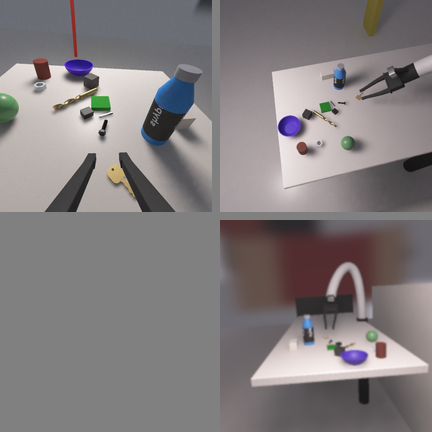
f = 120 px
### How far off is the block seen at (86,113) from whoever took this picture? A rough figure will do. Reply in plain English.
Looks like 0.26 metres.

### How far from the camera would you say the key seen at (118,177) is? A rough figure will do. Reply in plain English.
I'd say 0.18 metres.

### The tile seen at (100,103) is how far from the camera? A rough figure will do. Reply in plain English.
Looks like 0.30 metres.

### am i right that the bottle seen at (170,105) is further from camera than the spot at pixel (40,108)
no

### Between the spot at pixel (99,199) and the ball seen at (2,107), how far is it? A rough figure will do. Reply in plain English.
My estimate is 0.21 metres.

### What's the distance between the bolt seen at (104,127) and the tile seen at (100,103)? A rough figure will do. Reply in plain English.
Approximately 0.08 metres.

